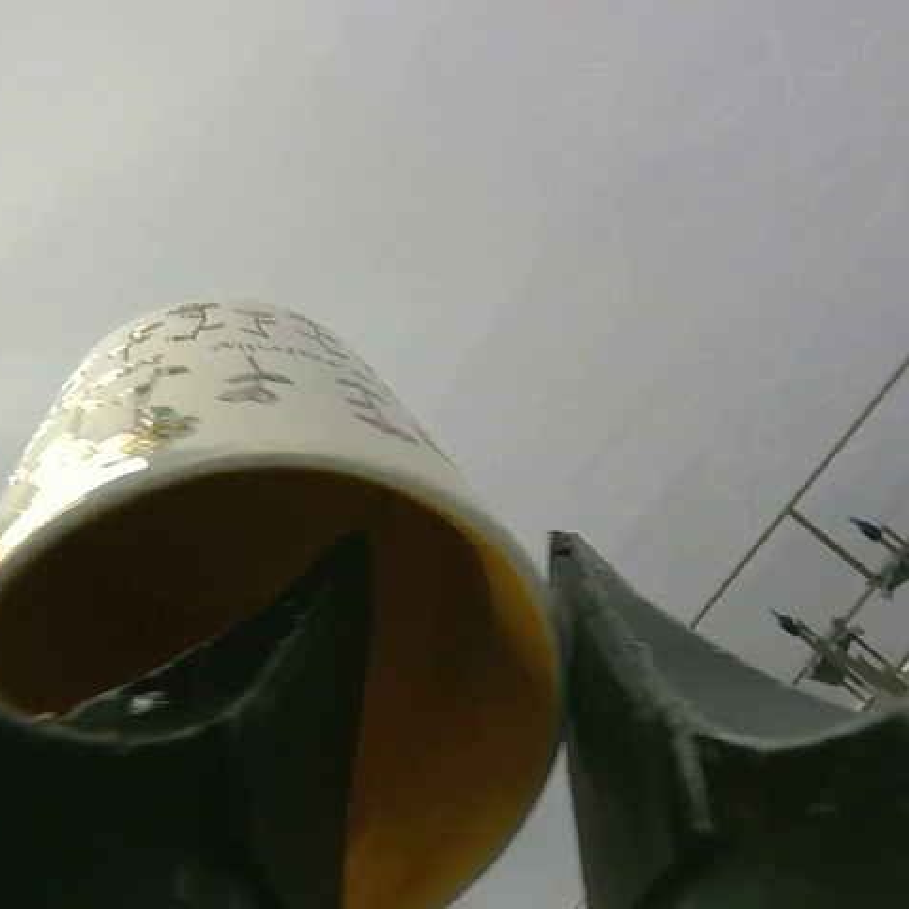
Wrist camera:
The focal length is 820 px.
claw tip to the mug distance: 0.060 meters
